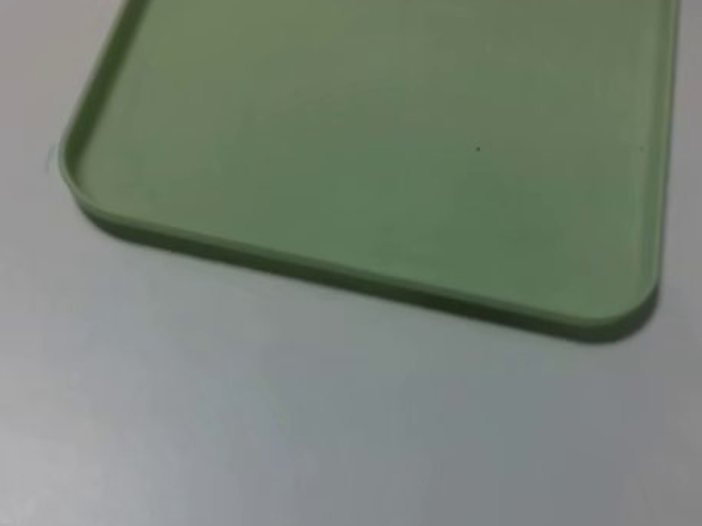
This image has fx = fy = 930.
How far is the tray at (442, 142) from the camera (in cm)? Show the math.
Physical size ~ 28.5 cm
Edge pixels: (60, 157), (667, 157)
Size in pixels = 667 - 60 = 607 px
Depth = focal length * physical size / size in pixels = 930 * 28.5 / 607 = 43.7 cm
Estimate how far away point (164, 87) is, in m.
0.451
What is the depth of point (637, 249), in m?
0.438
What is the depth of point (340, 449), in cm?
38.1
